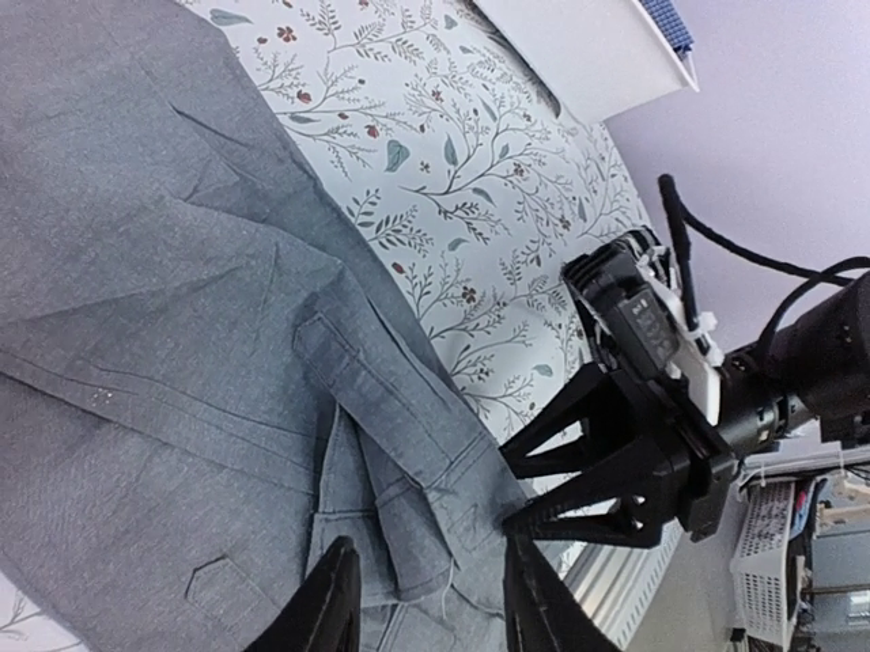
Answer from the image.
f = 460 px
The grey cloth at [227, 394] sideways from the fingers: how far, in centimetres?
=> left by 9.4
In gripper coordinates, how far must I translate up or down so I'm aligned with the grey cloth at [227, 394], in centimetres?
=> down by 2.9
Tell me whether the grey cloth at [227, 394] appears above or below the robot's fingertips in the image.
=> above
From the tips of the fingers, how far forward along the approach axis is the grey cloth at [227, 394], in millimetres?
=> 102
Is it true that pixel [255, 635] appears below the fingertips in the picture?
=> yes
